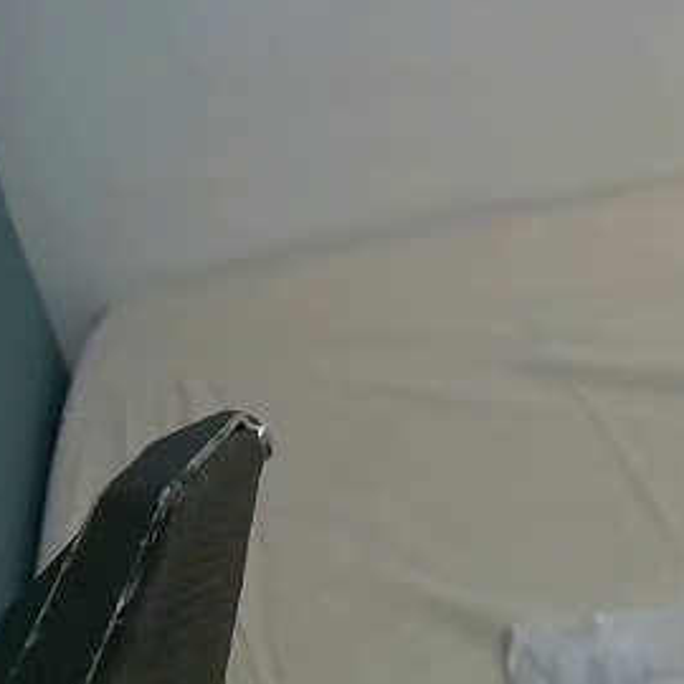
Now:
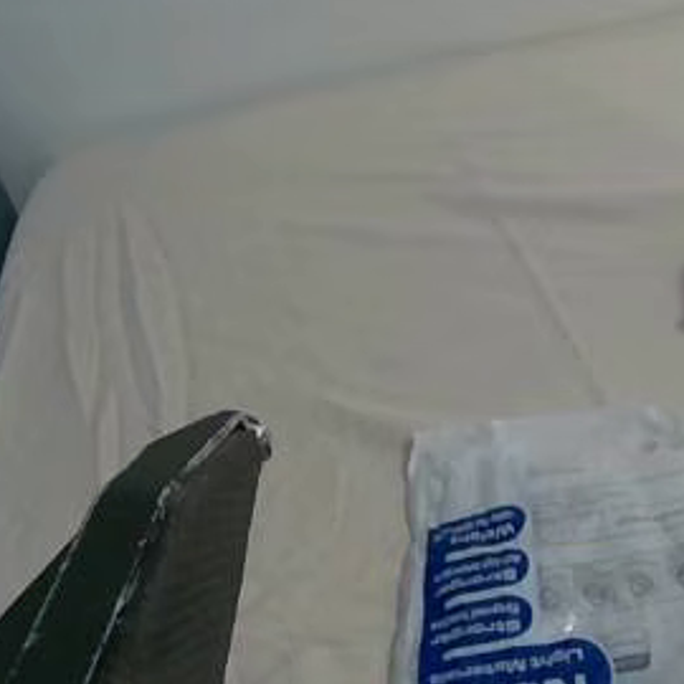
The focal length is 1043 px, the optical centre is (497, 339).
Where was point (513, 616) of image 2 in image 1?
out of view
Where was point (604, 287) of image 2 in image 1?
out of view
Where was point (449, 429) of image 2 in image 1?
[549, 621]
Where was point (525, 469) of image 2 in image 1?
[639, 670]
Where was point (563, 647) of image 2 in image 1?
out of view
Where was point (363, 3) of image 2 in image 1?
[427, 160]
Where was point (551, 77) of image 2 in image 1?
[612, 235]
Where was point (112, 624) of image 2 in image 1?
on the gripper
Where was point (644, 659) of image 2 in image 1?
out of view
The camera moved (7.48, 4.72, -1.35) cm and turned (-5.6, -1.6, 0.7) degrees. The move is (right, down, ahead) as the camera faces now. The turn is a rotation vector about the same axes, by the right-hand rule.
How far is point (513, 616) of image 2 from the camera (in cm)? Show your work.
Match in image 1: out of view, so can't triangulate
Depth by eye ≈ 49.8 cm
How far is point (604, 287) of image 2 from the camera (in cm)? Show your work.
Match in image 1: out of view, so can't triangulate
Depth by eye ≈ 67.9 cm
